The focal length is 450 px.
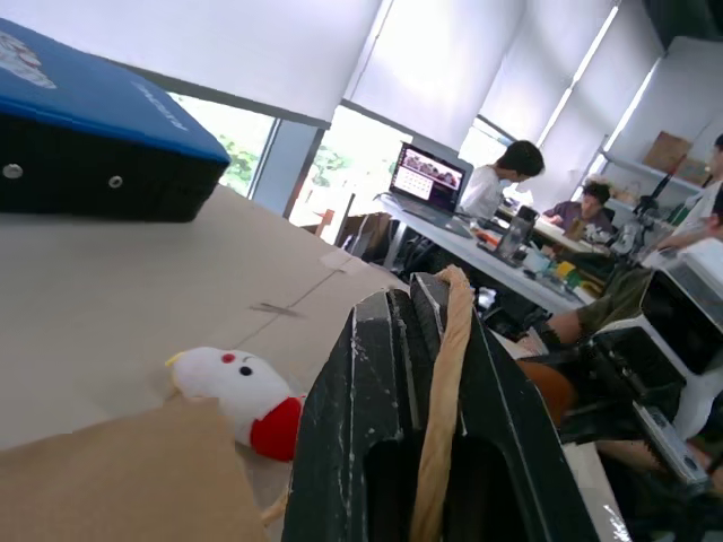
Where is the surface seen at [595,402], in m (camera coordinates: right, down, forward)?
(0.110, 0.062, 0.209)

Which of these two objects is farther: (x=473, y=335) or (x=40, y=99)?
(x=40, y=99)

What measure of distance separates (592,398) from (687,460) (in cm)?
4.3

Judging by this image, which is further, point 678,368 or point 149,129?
point 149,129

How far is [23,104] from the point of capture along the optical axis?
0.34 meters

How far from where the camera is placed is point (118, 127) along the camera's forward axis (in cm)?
40.9

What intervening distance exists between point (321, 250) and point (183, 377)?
43.3cm

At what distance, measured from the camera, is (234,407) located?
27.6 centimetres

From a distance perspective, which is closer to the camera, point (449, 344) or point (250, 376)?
point (449, 344)

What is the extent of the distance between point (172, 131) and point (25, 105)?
15.7 centimetres

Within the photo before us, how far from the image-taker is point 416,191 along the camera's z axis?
1.78 metres

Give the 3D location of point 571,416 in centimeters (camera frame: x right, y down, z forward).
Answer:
(9.6, 6.7, 20.4)

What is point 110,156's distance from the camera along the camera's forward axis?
0.41 m

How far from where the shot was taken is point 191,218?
1.865 ft

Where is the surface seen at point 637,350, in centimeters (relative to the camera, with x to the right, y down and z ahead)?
(13.0, 3.7, 20.8)

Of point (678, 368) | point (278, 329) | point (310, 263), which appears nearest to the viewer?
point (678, 368)

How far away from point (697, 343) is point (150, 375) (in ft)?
1.09

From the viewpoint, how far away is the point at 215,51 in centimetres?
99.6

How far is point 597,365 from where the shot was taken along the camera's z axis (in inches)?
8.44

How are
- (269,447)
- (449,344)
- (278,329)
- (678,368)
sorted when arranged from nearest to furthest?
1. (449,344)
2. (678,368)
3. (269,447)
4. (278,329)

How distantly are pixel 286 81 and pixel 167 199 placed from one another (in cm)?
89.2

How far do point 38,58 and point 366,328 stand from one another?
497 mm

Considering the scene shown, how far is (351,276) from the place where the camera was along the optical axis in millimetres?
663
